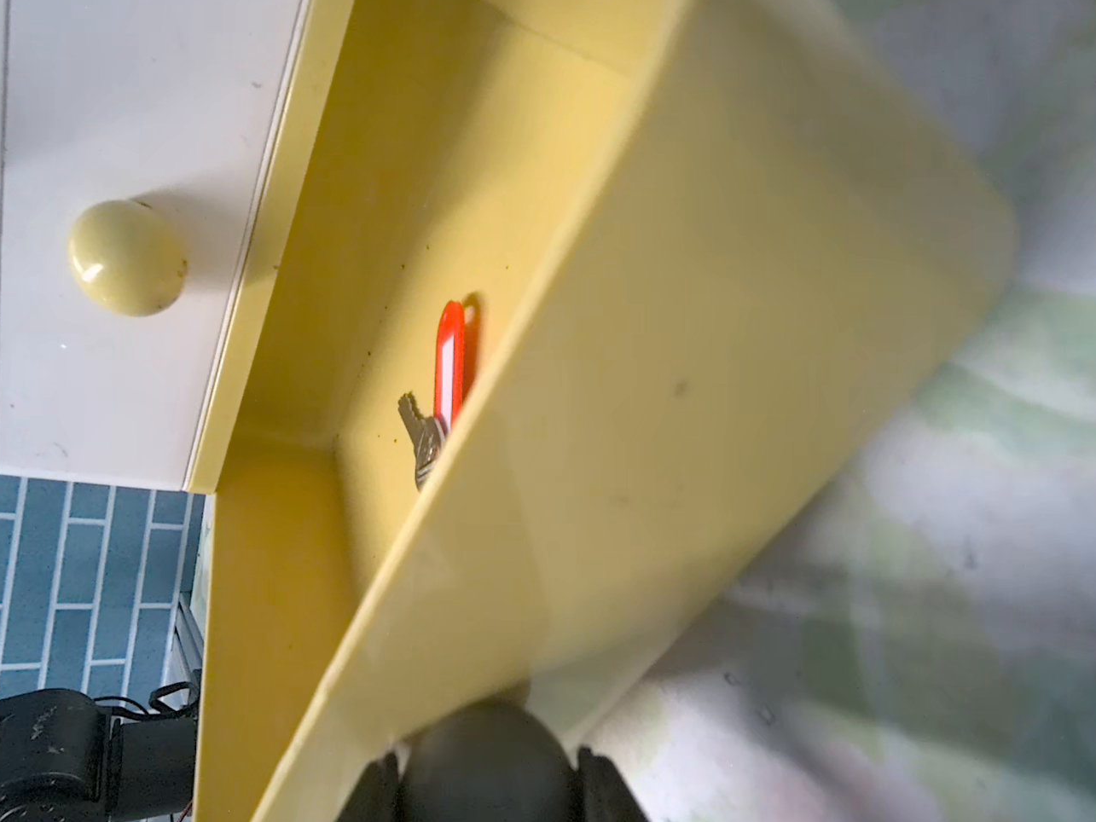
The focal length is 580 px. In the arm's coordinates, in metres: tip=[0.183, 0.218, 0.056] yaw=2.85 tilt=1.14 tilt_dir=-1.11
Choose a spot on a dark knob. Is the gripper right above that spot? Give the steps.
Dark knob: at (485, 819)
Spot straight below the gripper: (666, 749)
Gap right in the image ≈ 0.016 m, after correcting for the viewing angle (in raw pixels, the point is left of the landing spot)
Gap up in the image ≈ 0.000 m
Image right, in the arm's axes = (cos(yaw), sin(yaw)) = (cos(2.85), sin(2.85)) = (-0.958, 0.287)
Image up, in the arm's axes = (-sin(yaw), cos(yaw)) = (-0.287, -0.958)
Move = gap right * image right + gap up * image up = 0.016 * (-0.958, 0.287) + 0.000 * (-0.287, -0.958) = (-0.015, 0.005) m
Target = tip + move = (0.183, 0.218) + (-0.015, 0.005) = (0.168, 0.223) m
Length of the move = sqrt((-0.015)^2 + 0.005^2) = 0.016 m
Lined up (within 0.02 m)? 0.016 < 0.02, so yes
